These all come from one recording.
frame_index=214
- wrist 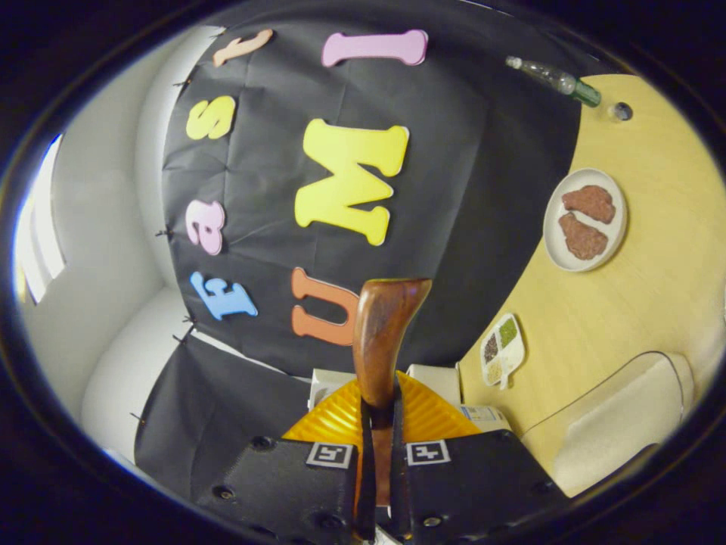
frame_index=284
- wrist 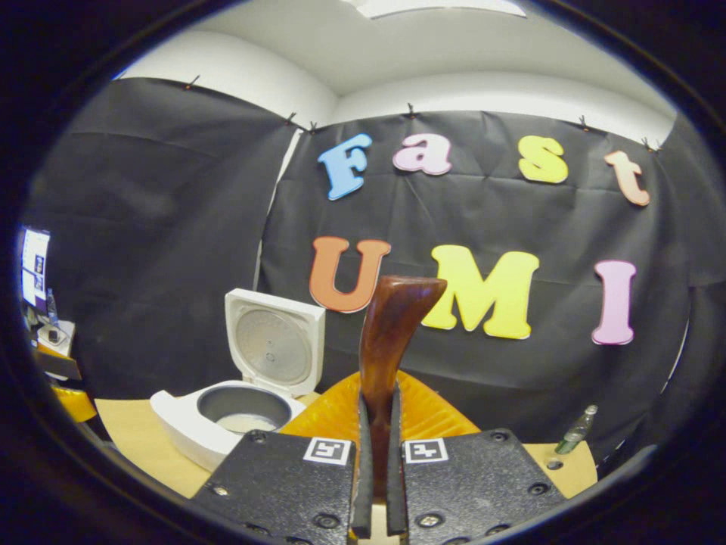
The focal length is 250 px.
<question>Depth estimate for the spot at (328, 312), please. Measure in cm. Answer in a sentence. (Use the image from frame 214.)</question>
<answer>The camera's distance to the spot at (328, 312) comes out to 82.2 cm.</answer>
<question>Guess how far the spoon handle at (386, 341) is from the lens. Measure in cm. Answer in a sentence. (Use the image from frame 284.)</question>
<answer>The camera sees the spoon handle at (386, 341) at a depth of 10.0 cm.</answer>
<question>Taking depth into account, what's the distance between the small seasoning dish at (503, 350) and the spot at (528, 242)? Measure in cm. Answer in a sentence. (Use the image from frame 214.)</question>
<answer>The distance of the small seasoning dish at (503, 350) from the spot at (528, 242) is about 33.8 cm.</answer>
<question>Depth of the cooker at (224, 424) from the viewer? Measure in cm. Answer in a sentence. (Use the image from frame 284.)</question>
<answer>The range from the camera to the cooker at (224, 424) is 33.3 cm.</answer>
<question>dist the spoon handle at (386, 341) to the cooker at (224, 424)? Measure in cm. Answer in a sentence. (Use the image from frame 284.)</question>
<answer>The direct distance between the spoon handle at (386, 341) and the cooker at (224, 424) works out to 48.9 cm.</answer>
